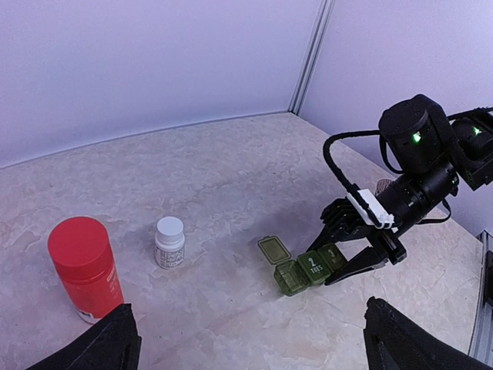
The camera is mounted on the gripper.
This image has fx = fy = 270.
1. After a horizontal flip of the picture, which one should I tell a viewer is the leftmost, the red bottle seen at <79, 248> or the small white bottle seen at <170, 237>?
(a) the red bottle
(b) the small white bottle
(b)
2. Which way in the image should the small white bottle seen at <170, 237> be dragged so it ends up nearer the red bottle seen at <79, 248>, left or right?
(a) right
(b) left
(b)
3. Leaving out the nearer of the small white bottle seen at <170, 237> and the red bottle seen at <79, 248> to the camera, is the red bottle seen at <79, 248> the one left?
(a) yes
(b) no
(b)
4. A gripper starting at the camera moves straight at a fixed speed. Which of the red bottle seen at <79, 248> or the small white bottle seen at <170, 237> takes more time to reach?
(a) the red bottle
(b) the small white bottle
(b)
